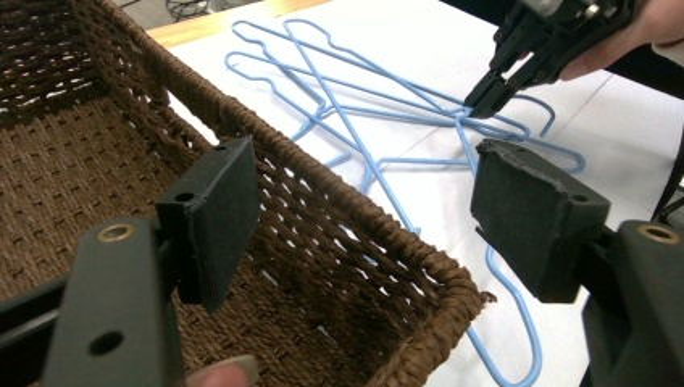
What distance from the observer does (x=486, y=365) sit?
21.4cm

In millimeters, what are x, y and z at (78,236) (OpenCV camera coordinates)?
(-181, 29, 238)

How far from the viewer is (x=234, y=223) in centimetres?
9.5

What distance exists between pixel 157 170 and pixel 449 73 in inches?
14.06

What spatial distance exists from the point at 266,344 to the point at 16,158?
0.25 m

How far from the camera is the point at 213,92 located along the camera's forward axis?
0.18m

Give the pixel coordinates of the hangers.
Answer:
(420,162)

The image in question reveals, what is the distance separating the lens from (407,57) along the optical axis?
463 millimetres

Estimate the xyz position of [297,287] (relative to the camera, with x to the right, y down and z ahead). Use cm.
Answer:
(-2.8, 5.9, 22.1)

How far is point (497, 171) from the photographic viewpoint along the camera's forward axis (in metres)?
0.10

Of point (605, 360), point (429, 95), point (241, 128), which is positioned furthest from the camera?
point (429, 95)

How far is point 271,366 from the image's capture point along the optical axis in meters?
0.20

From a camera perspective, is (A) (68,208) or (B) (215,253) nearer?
(B) (215,253)

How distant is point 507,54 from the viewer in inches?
11.65

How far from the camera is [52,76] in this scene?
1.023ft

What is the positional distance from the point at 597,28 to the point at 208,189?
285mm

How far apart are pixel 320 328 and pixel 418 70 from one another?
35.0 centimetres

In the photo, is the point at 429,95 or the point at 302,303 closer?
the point at 302,303
